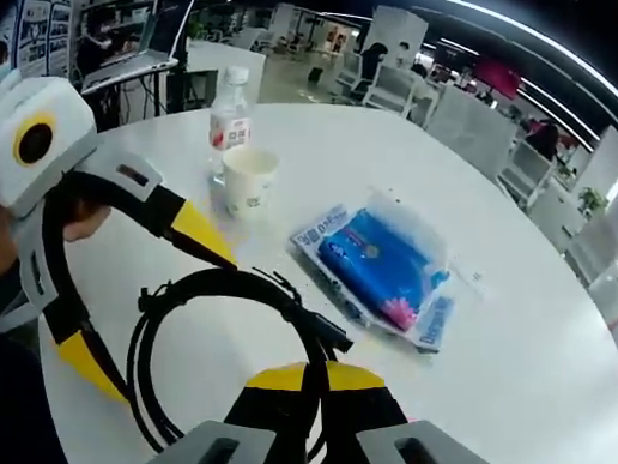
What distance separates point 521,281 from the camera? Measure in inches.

15.1 in, roughly.

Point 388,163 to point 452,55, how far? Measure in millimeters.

Somewhere around 3413 mm.

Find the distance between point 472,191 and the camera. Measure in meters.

It's roughly 0.604 m from the lens.

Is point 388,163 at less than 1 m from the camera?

Yep.

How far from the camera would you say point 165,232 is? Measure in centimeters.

13.3 cm, roughly.

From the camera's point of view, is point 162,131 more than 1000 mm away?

Nope.

